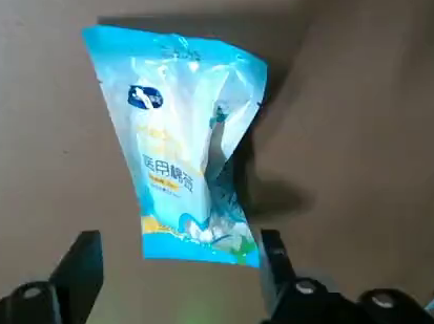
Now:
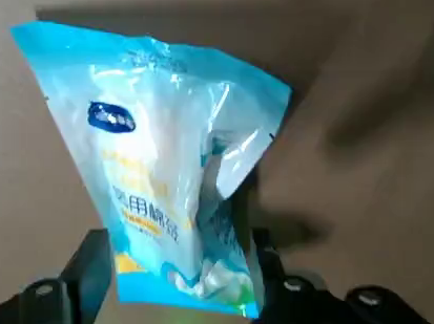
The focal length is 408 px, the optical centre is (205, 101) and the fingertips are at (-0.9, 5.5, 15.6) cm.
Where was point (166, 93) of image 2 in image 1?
[185, 77]
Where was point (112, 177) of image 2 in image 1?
[143, 147]
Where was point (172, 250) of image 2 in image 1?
[188, 200]
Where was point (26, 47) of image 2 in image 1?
[90, 45]
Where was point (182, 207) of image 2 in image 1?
[196, 162]
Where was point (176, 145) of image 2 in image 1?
[191, 115]
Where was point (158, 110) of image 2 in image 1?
[179, 90]
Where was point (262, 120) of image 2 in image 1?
[251, 91]
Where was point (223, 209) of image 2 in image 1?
[227, 173]
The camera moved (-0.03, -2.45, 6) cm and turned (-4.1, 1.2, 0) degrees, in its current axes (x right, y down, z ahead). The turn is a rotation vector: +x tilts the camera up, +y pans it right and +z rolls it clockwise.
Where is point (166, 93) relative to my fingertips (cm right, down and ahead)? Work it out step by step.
Match in image 1: (185, 77)
Lens distortion: small
Without the rotation = (185, 77) rotated by (4.1, -1.2, 0) degrees = (176, 47)
Shift in y = 47 - 93 = -46 px
Pixels from centre = 47 - 101 = -54 px
Depth = (focal length * move down - pixels from centre * move ahead) / shift = (408 * (-2.45) - (-54) * 6) / (-46) = (-999.6 - (-324)) / (-46) = -675.6 / (-46) = 14.7 cm
Right of the camera = (x - centre x) * depth / focal length = (166 - 205) * 14.7 / 408 = -1.4 cm
Down from the camera = (y - centre y) * depth / focal length = (93 - 101) * 14.7 / 408 = -0.3 cm
Offset = (right, down, depth) - fingertips = (-1.4, -0.3, 14.7) - (-0.9, 5.5, 15.6) = (-0.5, -5.8, -0.9) cm
Between the fingers? no
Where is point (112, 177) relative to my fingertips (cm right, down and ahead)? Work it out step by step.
Match in image 1: (143, 147)
Lens distortion: small
Without the rotation = (143, 147) rotated by (4.1, -1.2, 0) degrees = (135, 118)
Shift in y = 118 - 177 = -59 px
Pixels from centre = 118 - 101 = 17 px
Depth = (focal length * move down - pixels from centre * move ahead) / shift = (408 * (-2.45) - 17 * 6) / (-59) = (-999.6 - 102) / (-59) = -1101.6 / (-59) = 18.7 cm
Right of the camera = (x - centre x) * depth / focal length = (112 - 205) * 18.7 / 408 = -4.3 cm
Down from the camera = (y - centre y) * depth / focal length = (177 - 101) * 18.7 / 408 = 3.5 cm
Offset = (right, down, depth) - fingertips = (-4.3, 3.5, 18.7) - (-0.9, 5.5, 15.6) = (-3.4, -2.0, 3.1) cm
Between the fingers? no
